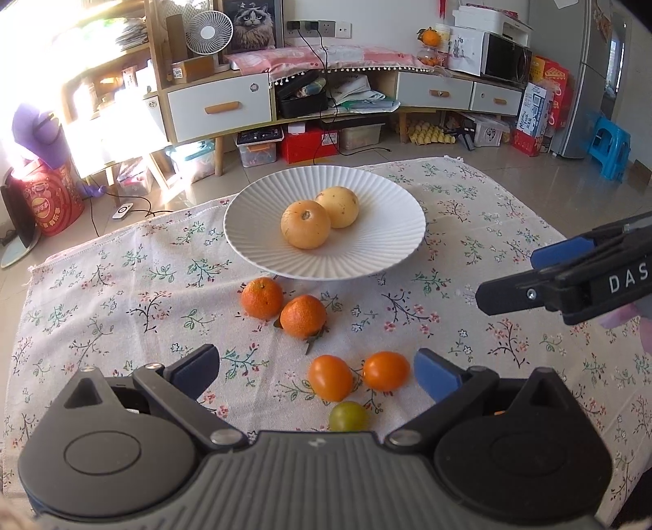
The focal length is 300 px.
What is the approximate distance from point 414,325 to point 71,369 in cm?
33.8

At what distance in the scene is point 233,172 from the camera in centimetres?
114.1

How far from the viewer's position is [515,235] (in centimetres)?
35.3

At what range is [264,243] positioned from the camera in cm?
30.0

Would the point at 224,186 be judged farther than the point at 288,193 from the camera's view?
Yes

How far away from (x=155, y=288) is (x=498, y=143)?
6.155 ft

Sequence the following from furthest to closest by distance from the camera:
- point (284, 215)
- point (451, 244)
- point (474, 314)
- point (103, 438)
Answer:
point (451, 244), point (284, 215), point (474, 314), point (103, 438)

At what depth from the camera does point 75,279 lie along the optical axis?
30.1 cm

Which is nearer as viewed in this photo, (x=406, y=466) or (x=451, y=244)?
(x=406, y=466)

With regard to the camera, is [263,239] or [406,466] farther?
[263,239]

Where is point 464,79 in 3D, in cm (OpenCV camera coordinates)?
(71.6, -96.6, 110.4)

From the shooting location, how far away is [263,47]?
3.238 feet

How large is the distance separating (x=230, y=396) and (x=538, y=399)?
21.0 centimetres

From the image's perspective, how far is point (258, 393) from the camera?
222mm

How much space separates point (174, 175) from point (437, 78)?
1235 millimetres

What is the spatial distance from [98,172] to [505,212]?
4.195 feet

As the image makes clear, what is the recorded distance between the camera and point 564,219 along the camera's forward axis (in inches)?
40.11

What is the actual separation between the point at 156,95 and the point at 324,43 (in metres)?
0.733

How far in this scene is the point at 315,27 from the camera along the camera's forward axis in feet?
3.207

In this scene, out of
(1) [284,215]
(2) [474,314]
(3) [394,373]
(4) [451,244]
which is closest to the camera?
(3) [394,373]

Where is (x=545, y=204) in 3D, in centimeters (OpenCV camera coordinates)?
(106.6, -34.5, 108.3)

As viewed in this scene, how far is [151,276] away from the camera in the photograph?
31.1cm

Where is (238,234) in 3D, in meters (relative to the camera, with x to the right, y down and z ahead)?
(-0.077, -0.044, 0.291)
